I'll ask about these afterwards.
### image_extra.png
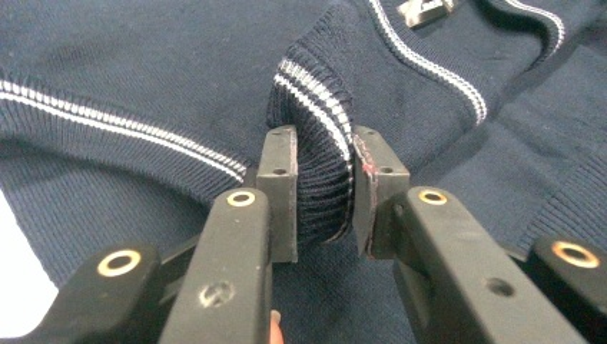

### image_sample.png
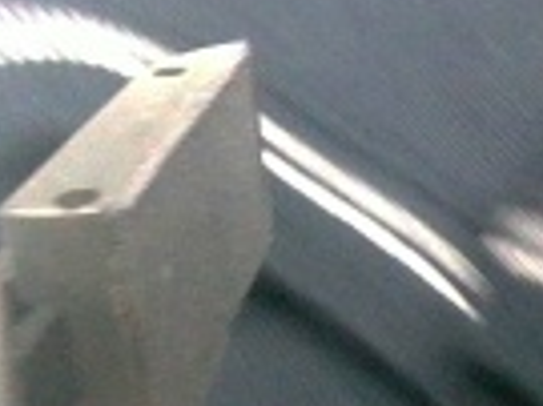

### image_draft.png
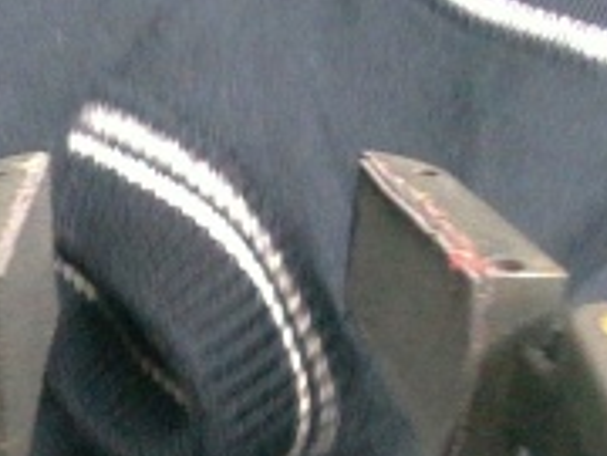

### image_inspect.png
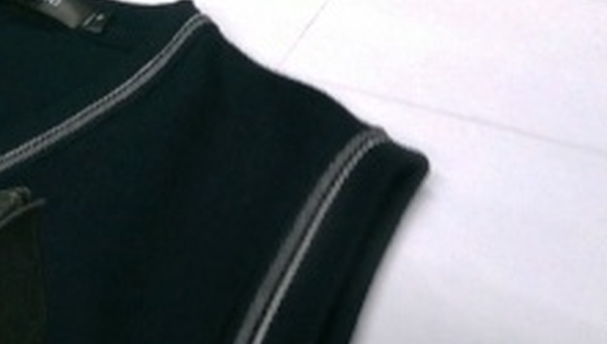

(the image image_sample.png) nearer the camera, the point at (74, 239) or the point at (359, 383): the point at (74, 239)
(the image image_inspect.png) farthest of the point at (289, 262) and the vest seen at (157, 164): the vest seen at (157, 164)
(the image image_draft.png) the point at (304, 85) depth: 14.6 cm
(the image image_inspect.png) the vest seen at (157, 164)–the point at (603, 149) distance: 16.3 cm
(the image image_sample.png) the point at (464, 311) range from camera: 17.0 cm
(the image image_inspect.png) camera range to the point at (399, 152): 21.4 cm
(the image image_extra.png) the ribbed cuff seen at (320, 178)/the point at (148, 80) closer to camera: the ribbed cuff seen at (320, 178)
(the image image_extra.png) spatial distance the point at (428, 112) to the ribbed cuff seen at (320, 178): 9.3 cm
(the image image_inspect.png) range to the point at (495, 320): 17.7 cm
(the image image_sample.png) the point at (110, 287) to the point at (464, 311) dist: 10.5 cm
